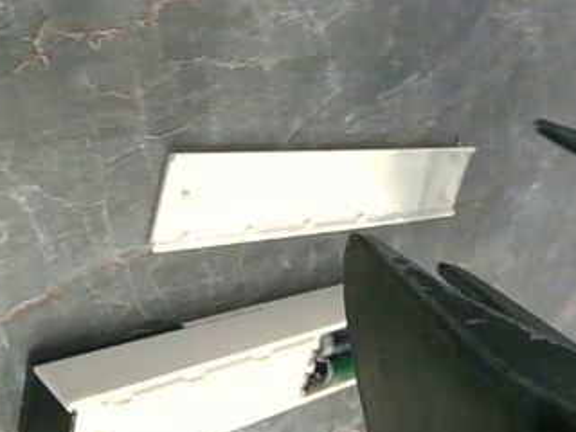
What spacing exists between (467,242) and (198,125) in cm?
17.5

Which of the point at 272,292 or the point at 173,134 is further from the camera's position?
the point at 272,292

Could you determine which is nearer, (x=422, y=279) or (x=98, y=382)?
(x=422, y=279)

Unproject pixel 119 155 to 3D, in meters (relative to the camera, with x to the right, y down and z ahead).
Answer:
(-0.043, -0.015, 0.194)

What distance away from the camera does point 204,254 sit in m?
0.233

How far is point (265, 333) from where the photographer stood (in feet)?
0.793

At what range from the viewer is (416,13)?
25.7cm

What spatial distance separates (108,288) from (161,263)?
0.018 m

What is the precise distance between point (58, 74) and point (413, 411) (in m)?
0.108

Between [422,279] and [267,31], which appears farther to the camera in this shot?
[267,31]

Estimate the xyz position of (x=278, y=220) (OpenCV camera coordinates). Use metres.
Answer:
(-0.004, 0.001, 0.249)

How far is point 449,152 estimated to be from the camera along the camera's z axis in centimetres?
30.5

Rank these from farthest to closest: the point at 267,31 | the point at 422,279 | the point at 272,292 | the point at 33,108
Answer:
the point at 272,292, the point at 267,31, the point at 33,108, the point at 422,279

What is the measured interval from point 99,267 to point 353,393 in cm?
16.1

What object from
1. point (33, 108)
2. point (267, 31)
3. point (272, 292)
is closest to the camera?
point (33, 108)

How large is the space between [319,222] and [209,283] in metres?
0.046

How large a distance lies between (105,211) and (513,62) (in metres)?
0.187

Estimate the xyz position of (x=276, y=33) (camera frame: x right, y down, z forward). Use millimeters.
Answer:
(-4, -51, 215)

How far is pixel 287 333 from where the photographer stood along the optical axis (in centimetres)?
24.5

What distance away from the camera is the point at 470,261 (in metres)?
0.359

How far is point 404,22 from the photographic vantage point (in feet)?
0.833

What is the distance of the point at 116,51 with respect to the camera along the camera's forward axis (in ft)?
0.590

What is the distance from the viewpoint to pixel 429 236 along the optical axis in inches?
12.76
